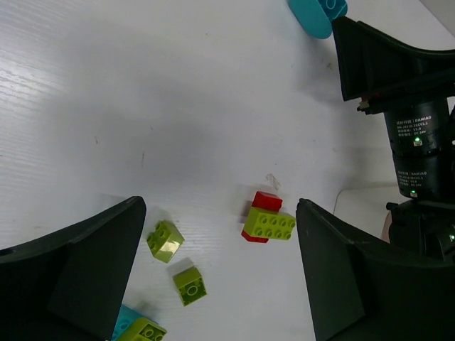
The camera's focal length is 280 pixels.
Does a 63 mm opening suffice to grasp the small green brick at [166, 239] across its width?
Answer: Yes.
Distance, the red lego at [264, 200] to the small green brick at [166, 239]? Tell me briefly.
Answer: Straight line: 132 mm.
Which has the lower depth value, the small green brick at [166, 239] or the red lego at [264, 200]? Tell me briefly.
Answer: The small green brick is the nearer one.
